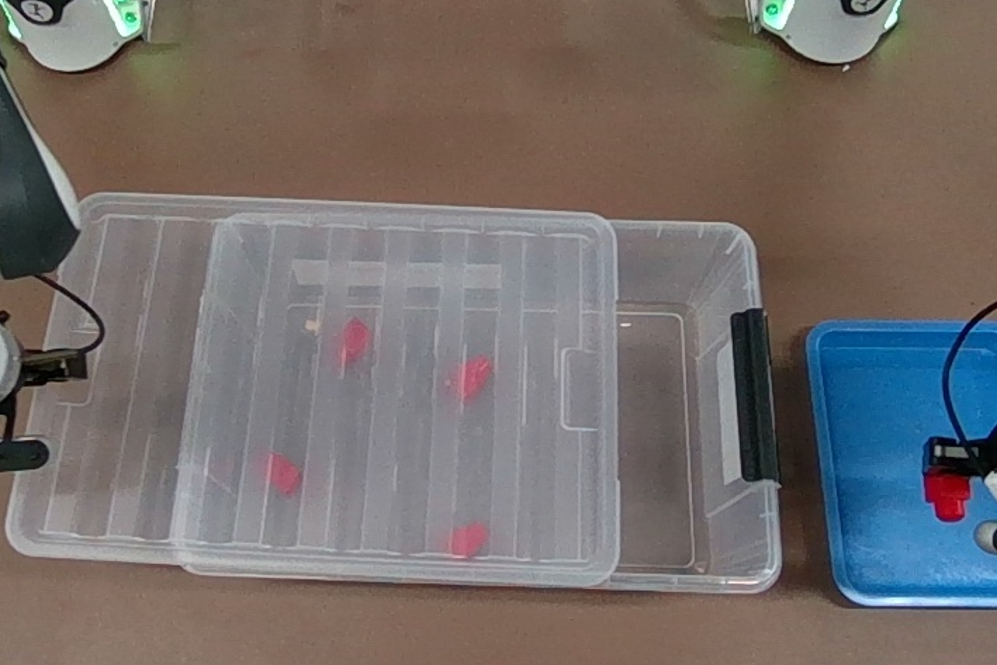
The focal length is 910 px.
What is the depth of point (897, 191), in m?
1.214
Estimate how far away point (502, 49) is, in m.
1.291
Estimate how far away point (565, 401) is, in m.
0.927
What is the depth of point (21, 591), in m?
1.055
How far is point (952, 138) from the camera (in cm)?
124.2
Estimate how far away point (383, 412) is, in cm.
93.3
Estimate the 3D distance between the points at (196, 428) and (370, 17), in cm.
70.2
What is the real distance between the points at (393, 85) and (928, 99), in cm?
74.6
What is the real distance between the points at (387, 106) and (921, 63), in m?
0.759
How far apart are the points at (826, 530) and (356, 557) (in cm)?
55.1
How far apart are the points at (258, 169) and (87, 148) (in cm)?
24.2
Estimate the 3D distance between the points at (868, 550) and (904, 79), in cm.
67.0
